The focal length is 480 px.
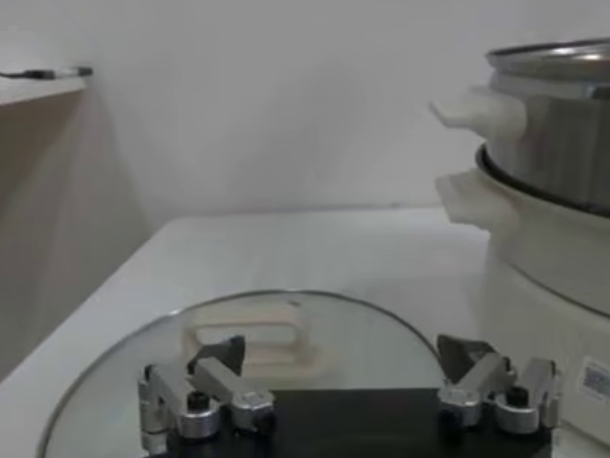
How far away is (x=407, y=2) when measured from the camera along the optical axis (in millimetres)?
586

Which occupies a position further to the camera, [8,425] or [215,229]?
[215,229]

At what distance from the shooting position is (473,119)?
277 mm

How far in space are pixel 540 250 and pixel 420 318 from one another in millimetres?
167

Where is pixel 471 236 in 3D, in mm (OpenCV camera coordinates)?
(202, 9, 576)

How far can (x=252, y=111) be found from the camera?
0.659 metres

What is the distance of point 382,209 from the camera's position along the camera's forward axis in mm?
678

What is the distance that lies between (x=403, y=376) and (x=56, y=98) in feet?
1.968

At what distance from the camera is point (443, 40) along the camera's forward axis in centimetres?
59.9

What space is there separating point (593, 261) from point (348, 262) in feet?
1.011

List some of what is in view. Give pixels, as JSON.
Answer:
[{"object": "round glass lid", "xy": [271, 343]}]

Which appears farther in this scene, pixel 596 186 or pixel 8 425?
pixel 8 425

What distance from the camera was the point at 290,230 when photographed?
0.638 metres

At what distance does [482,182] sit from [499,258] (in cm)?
5.3

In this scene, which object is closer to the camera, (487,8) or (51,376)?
(51,376)

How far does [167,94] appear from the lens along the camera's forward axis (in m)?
0.661

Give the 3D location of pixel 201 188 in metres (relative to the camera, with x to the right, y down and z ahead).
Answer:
(-0.151, -0.060, 0.707)

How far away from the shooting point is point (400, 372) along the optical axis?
0.358m
